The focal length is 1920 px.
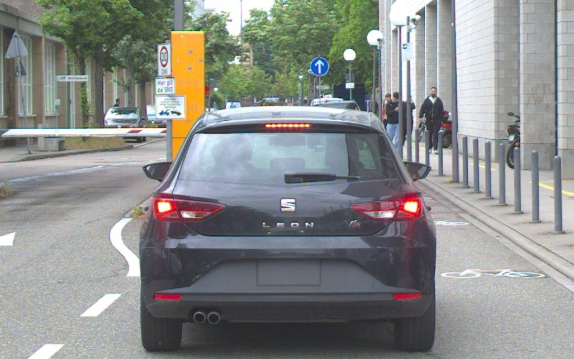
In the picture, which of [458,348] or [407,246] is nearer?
[407,246]

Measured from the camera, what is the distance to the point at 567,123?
38328 mm

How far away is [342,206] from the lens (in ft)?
34.2

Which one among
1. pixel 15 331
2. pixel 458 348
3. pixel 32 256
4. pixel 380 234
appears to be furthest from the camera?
pixel 32 256

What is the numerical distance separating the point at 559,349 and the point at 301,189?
227 cm

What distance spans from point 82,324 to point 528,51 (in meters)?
31.8

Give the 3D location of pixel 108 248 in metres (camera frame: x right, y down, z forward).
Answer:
(-1.80, 0.68, 19.29)

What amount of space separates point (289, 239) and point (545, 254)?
896 centimetres

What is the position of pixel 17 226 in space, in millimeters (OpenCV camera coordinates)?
(-3217, 554, 22970)

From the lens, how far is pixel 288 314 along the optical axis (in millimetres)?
10327

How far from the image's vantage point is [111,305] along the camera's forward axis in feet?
46.3

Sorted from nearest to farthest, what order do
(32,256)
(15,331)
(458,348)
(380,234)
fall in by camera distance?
(380,234) → (458,348) → (15,331) → (32,256)

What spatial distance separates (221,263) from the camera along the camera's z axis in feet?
34.0

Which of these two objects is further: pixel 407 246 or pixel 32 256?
pixel 32 256

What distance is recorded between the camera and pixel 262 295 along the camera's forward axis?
10218 millimetres

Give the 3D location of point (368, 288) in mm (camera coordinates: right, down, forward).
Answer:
(440, 588, 10387)

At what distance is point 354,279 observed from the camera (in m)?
10.4

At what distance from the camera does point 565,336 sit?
12355 mm

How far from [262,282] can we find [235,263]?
0.61 ft

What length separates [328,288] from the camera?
10379 millimetres

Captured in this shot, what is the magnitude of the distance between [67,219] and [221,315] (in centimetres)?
1374

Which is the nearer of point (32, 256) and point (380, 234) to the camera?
point (380, 234)

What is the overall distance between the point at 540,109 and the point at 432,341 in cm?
2794
